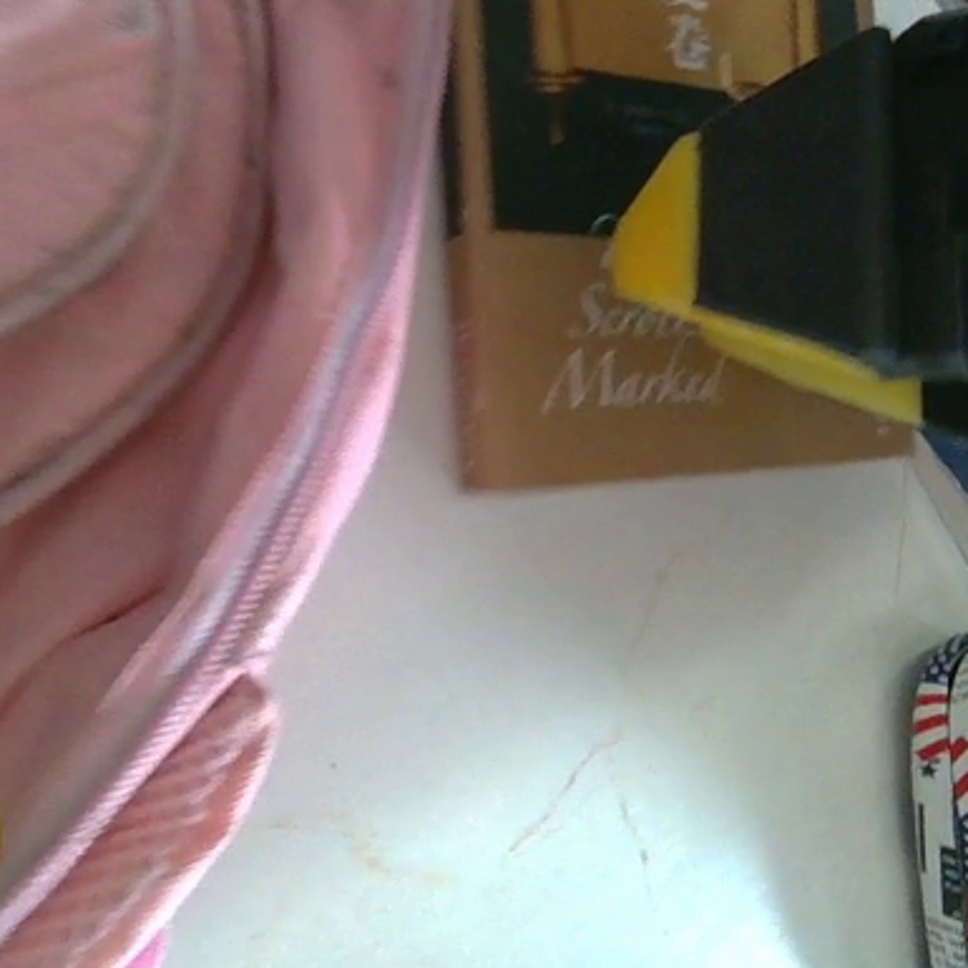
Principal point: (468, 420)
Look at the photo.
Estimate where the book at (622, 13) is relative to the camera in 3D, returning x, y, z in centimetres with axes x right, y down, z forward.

(4.0, -10.7, 25.9)

